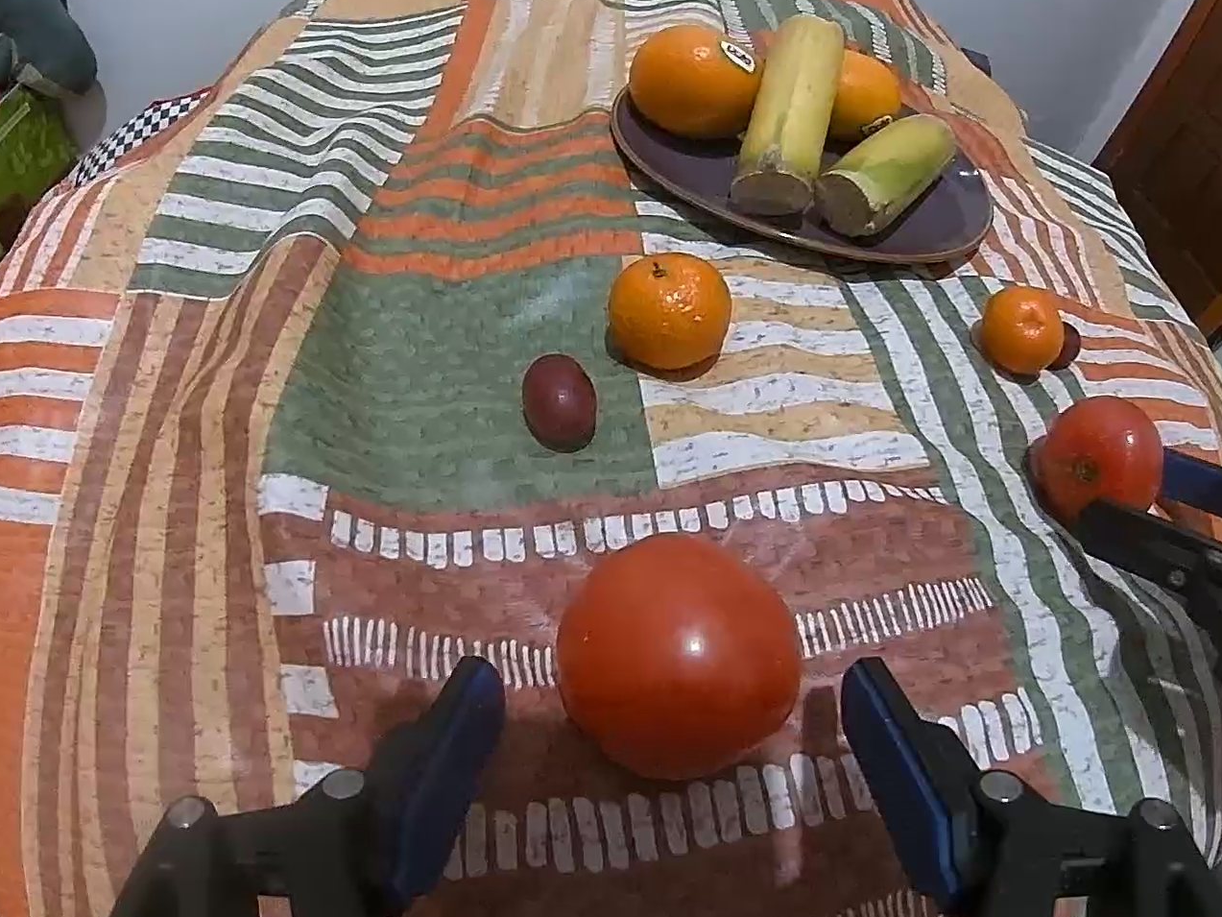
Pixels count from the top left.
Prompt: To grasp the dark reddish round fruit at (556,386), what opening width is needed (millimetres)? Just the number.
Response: 21

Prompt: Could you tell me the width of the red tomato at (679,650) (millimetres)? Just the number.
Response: 45

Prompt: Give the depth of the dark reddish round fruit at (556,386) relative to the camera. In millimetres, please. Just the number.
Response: 154

